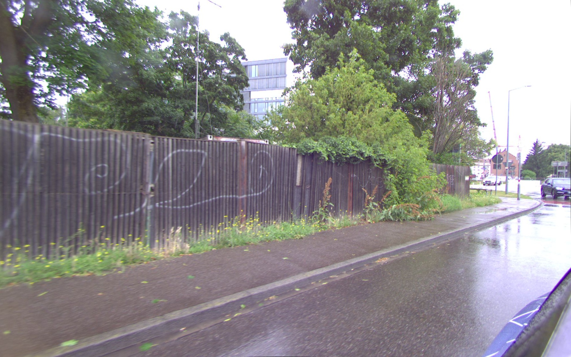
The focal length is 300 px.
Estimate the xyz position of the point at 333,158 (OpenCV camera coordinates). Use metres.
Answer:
(1.40, -0.44, 7.99)

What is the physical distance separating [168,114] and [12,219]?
60.5 ft

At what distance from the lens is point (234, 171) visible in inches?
244

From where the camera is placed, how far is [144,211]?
5.01 metres

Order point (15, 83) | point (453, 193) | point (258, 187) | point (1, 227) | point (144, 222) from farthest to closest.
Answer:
point (453, 193)
point (15, 83)
point (258, 187)
point (144, 222)
point (1, 227)

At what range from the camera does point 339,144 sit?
8.34 m

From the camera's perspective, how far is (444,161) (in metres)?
14.9

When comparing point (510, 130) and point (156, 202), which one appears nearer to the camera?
point (156, 202)

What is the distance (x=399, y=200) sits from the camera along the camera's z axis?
36.0 ft

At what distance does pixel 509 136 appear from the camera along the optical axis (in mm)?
27722

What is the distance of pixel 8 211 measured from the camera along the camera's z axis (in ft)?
12.9

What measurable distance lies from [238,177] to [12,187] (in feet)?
11.8

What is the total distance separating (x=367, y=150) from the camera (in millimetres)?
8628

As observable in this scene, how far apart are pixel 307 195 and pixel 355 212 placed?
2.34 meters

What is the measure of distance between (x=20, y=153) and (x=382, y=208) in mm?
9619

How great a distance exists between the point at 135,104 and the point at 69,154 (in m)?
19.4

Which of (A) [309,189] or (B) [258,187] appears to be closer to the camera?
(B) [258,187]

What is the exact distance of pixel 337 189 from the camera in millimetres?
8624

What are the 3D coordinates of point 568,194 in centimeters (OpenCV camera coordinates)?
(2257, 148, 2324)

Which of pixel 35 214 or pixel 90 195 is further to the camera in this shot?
pixel 90 195

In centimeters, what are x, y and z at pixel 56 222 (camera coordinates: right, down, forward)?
(-323, 66, 425)

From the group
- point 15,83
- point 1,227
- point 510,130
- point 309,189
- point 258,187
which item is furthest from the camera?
point 510,130

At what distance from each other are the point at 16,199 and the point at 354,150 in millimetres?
7213
